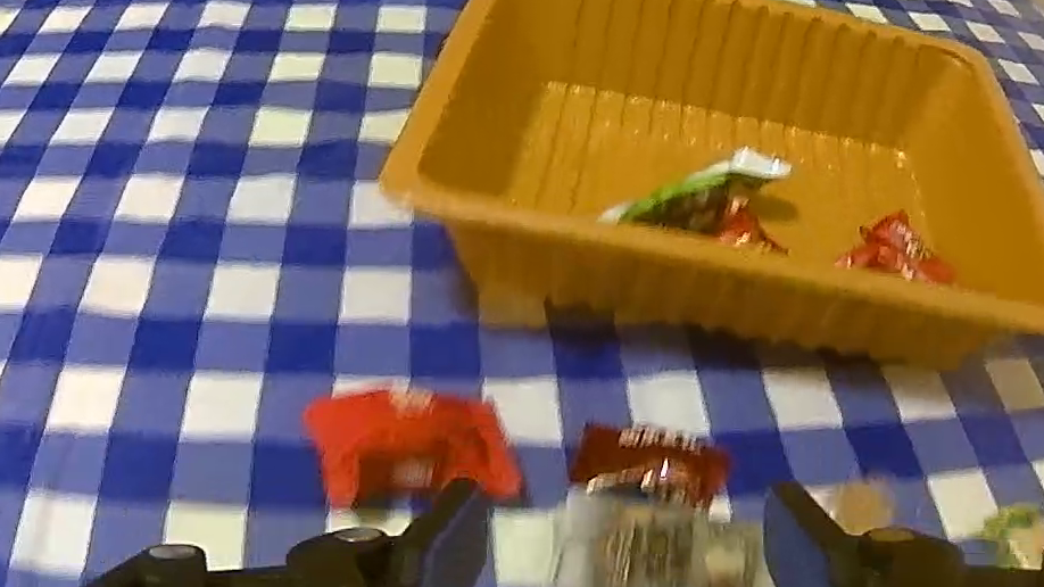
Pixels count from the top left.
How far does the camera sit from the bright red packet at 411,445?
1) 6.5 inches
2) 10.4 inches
2)
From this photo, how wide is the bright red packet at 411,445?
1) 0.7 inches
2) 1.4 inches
2)
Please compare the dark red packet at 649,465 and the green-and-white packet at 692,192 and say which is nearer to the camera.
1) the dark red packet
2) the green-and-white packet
1)
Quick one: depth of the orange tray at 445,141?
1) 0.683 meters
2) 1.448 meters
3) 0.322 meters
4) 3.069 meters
3)
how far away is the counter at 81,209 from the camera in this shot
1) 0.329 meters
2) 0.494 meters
1)
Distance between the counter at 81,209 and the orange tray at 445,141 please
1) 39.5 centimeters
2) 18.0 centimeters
2)
